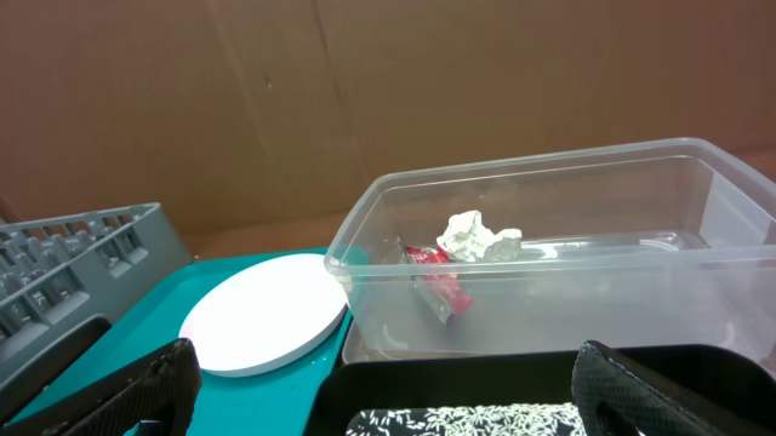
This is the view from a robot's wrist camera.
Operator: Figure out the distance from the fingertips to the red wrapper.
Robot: Roughly 0.19 m
